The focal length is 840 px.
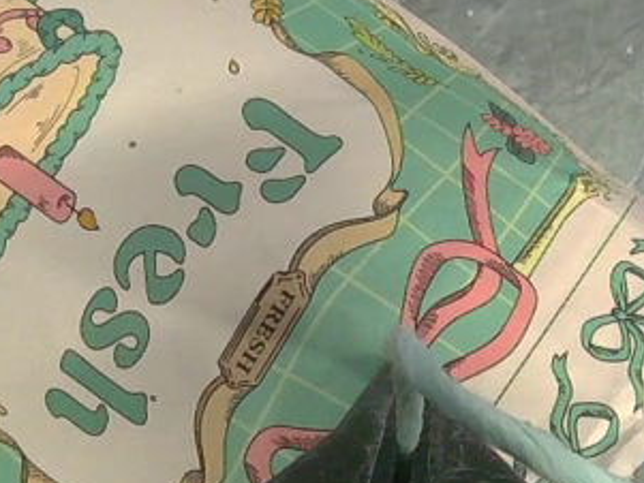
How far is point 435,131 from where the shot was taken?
0.513 feet

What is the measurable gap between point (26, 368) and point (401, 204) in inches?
3.01

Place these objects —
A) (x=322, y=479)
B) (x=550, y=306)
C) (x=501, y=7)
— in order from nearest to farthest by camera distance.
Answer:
(x=322, y=479) < (x=550, y=306) < (x=501, y=7)

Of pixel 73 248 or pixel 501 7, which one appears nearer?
pixel 73 248

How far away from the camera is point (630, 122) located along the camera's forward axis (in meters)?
0.538

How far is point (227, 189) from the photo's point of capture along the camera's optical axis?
0.518ft

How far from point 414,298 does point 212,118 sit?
49 mm

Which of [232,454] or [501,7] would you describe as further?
[501,7]

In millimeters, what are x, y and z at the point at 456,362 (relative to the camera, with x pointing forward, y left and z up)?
(148, -24, -22)

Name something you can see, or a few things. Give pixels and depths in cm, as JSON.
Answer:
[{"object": "paper bag", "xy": [95, 189], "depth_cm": 16.1}]

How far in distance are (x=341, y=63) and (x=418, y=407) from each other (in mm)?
72

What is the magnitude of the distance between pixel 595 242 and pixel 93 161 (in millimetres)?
94

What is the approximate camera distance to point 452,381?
13.4 cm

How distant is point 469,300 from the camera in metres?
0.150

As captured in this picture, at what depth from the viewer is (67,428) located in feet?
0.536

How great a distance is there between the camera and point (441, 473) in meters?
0.092

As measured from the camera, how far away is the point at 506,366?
14.8 centimetres

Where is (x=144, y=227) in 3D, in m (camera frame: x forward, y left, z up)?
(0.160, 0.032, 0.002)
